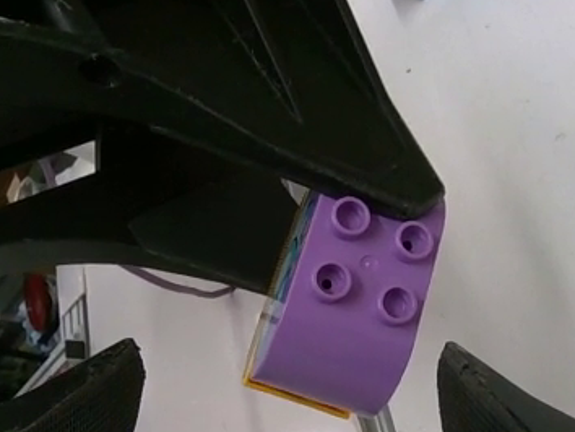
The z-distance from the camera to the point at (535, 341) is 15in.
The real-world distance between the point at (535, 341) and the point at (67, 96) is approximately 13in.
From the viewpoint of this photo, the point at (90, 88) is 5in away.
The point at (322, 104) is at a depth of 6in.
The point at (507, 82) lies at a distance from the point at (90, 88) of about 15in.
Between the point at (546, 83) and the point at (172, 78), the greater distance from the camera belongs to the point at (546, 83).
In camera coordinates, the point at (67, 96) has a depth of 5in.
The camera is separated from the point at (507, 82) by 18in.
